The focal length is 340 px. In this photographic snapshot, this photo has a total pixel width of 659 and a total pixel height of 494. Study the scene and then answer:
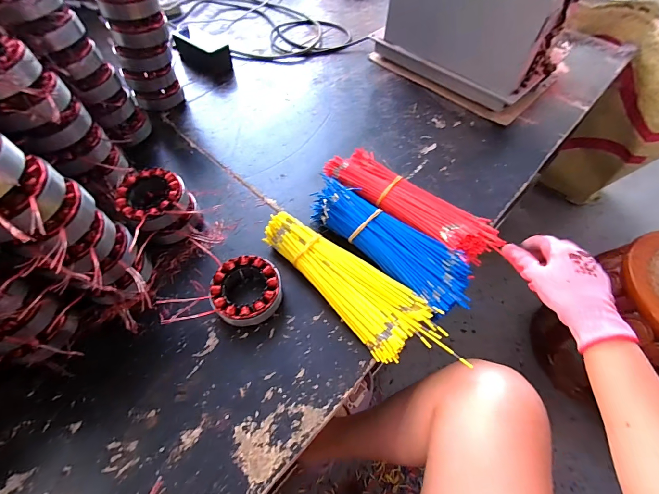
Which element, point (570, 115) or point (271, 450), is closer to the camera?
point (271, 450)

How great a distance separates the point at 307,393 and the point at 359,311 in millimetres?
112

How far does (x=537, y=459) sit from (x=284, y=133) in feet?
1.958

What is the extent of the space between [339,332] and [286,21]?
827mm

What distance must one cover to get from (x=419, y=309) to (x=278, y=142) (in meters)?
0.391

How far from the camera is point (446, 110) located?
2.194ft

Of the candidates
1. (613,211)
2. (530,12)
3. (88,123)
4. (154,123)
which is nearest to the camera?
(88,123)

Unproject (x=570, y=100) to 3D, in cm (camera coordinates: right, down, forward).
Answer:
(49.4, -30.1, 68.8)

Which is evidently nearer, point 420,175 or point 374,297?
point 374,297

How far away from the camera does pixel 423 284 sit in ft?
1.408

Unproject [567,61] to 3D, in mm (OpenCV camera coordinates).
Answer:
(540, -422, 762)

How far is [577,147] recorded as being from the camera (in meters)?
1.104

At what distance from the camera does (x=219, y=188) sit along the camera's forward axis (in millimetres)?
551

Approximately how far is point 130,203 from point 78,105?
0.472 feet

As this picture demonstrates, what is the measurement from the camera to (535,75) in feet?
2.085

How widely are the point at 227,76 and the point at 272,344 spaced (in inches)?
23.62

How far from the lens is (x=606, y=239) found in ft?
4.073

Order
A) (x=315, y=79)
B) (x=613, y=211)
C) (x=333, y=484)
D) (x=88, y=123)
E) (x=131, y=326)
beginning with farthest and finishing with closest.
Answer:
1. (x=613, y=211)
2. (x=333, y=484)
3. (x=315, y=79)
4. (x=88, y=123)
5. (x=131, y=326)

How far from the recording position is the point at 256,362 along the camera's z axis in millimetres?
405

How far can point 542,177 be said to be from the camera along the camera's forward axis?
1.267 metres

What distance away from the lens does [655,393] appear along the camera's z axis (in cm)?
30.2

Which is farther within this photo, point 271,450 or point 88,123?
point 88,123

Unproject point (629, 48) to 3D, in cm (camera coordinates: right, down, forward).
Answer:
(71.8, -47.5, 80.3)
